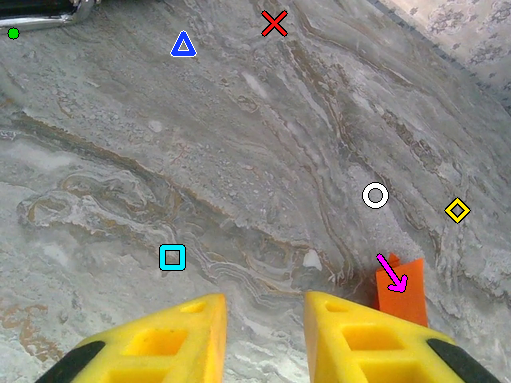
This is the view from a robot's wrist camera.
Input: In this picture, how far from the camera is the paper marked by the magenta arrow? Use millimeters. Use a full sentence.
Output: Looking through the camera, the paper marked by the magenta arrow is about 317 millimetres away.
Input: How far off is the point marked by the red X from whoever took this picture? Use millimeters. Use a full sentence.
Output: In this image, the depth of the point marked by the red X is roughly 354 millimetres.
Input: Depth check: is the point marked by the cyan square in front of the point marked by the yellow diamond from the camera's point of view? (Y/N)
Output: Y
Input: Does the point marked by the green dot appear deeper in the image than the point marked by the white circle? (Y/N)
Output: N
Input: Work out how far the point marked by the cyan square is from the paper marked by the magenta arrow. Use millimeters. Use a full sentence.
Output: A straight line from the point marked by the cyan square to the paper marked by the magenta arrow would be 233 millimetres long.
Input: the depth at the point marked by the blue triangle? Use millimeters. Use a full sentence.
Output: The camera sees the point marked by the blue triangle at a depth of 285 millimetres.
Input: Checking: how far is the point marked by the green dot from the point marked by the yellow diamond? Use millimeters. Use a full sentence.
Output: The point marked by the green dot and the point marked by the yellow diamond are 517 millimetres apart.
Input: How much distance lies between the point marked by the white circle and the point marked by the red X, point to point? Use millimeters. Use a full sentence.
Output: In the real scene, the point marked by the white circle and the point marked by the red X are separated by 228 millimetres, point to point.
